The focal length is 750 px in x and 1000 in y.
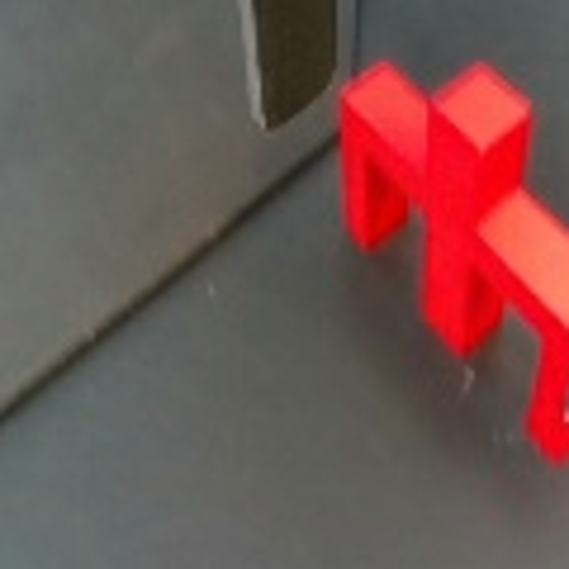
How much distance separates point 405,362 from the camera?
0.36 metres

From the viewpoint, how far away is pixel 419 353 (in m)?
0.37

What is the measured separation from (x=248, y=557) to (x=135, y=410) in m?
0.08

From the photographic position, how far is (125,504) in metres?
0.34

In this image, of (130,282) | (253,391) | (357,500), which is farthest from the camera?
(130,282)

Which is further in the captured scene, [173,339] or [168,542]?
[173,339]

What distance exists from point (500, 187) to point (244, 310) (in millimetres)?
146

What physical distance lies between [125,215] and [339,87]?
0.14 metres

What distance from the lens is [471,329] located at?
1.167ft

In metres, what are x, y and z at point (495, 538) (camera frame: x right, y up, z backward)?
(0.092, -0.083, -0.311)

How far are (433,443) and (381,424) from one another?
2.6 centimetres

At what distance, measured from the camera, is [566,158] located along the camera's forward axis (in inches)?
14.73

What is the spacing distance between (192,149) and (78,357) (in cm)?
10.0

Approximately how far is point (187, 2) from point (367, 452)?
0.662 ft

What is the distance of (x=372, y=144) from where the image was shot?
35.9cm

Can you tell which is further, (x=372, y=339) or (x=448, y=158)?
(x=372, y=339)

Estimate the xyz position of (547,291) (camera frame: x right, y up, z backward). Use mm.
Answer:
(106, -2, -290)

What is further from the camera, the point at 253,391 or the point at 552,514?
the point at 253,391

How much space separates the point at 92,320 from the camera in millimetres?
383

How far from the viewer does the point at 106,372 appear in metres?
0.38

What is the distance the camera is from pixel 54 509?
0.34m

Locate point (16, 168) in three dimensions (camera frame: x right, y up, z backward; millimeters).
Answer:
(-124, 40, -372)

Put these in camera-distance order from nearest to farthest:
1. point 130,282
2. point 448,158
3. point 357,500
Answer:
1. point 448,158
2. point 357,500
3. point 130,282
